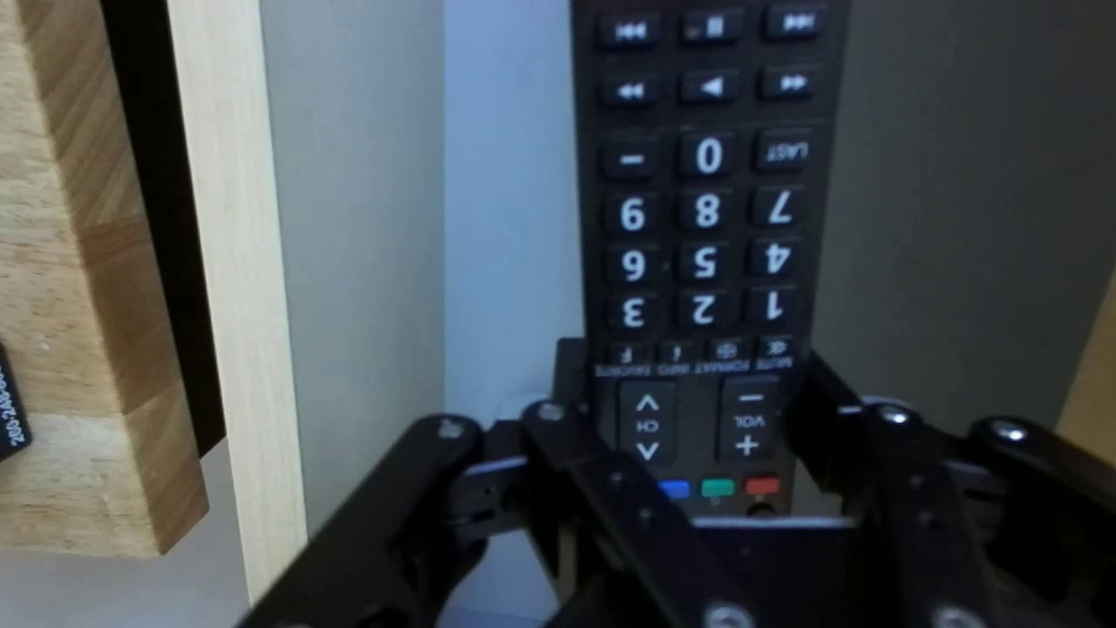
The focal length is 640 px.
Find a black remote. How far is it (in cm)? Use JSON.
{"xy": [707, 77], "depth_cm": 11.2}
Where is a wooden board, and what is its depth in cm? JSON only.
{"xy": [102, 489], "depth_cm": 21.5}
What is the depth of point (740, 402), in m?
0.136
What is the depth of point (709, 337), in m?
0.131
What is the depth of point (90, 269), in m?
0.190
